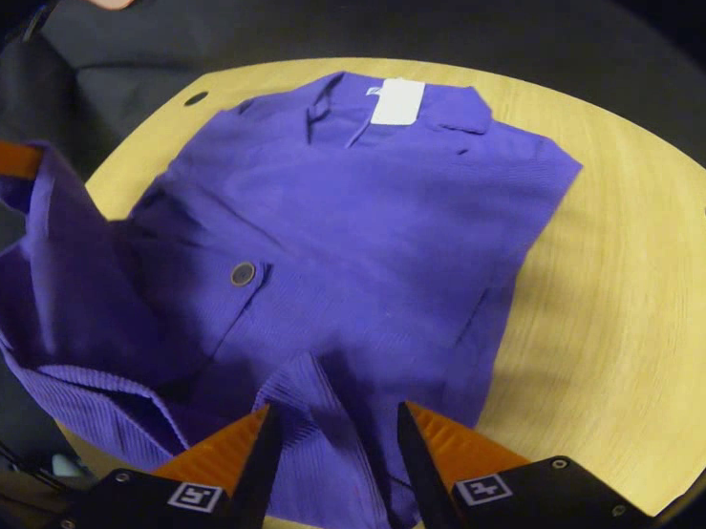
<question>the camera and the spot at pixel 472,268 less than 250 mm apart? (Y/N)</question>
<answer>Y</answer>
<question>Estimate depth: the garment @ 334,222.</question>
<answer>I'd estimate 217 mm.</answer>
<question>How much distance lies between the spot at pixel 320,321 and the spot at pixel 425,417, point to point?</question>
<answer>101 mm or so.</answer>
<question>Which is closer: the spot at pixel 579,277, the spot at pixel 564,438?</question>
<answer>The closer one is the spot at pixel 564,438.</answer>
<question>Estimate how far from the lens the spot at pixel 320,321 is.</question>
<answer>The spot at pixel 320,321 sits about 194 mm away.</answer>
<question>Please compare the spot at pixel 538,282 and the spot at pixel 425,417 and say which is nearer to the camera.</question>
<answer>The spot at pixel 425,417 is in front.</answer>
